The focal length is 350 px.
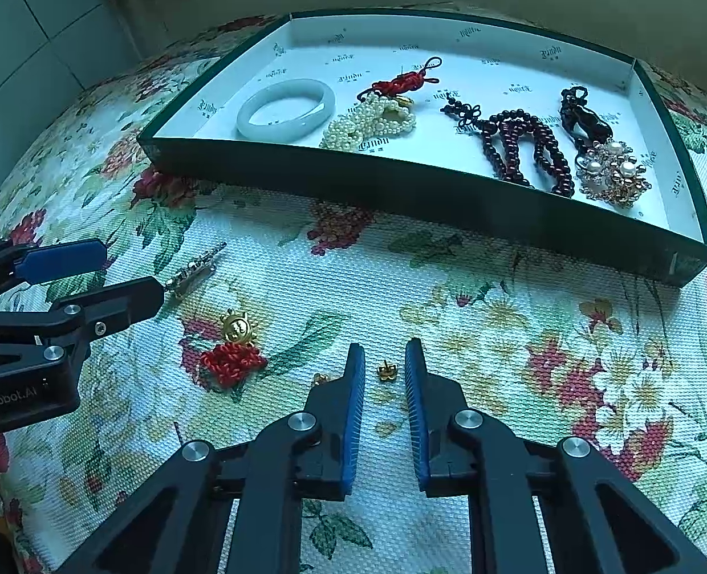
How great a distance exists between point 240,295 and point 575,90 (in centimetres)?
25.6

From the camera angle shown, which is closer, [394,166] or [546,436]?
[546,436]

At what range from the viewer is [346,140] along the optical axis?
6.70 inches

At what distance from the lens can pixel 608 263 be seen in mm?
130

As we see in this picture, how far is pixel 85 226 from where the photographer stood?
204mm

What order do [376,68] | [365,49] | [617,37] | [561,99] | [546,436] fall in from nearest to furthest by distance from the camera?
[546,436] < [561,99] < [376,68] < [365,49] < [617,37]

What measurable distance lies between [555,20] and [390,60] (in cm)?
34.0

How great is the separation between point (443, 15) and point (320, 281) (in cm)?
25.4

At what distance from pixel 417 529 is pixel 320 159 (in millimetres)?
150

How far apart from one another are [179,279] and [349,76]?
0.20 m

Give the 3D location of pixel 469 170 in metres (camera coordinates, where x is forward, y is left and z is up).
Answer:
(0.169, -0.060, 0.061)

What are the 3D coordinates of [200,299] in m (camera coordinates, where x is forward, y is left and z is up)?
(0.156, 0.073, -0.007)

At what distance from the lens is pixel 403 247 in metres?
0.15

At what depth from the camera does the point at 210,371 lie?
0.14 metres

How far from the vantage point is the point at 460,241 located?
0.15 m

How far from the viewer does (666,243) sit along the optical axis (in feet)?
0.33

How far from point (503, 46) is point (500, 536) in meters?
0.32

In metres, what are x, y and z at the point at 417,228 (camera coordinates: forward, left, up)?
(0.158, -0.029, 0.027)

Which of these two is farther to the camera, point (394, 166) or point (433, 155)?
point (433, 155)

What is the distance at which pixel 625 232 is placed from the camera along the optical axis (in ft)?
0.36

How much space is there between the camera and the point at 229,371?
5.09 inches

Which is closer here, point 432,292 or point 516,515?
point 516,515

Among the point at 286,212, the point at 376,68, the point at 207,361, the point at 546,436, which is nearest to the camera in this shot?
the point at 546,436
